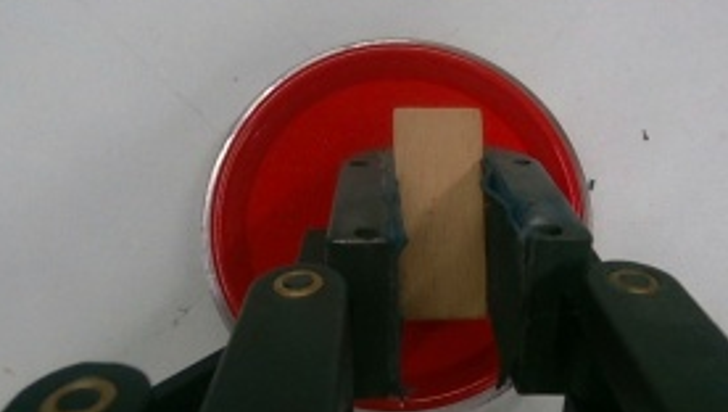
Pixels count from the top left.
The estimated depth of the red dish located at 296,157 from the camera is five inches.
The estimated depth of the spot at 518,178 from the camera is four inches.
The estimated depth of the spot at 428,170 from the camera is four inches.
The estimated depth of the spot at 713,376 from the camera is two inches.
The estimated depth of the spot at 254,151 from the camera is five inches.
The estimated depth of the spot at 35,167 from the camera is five inches.
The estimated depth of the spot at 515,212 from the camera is three inches.
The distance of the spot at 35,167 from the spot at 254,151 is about two inches.
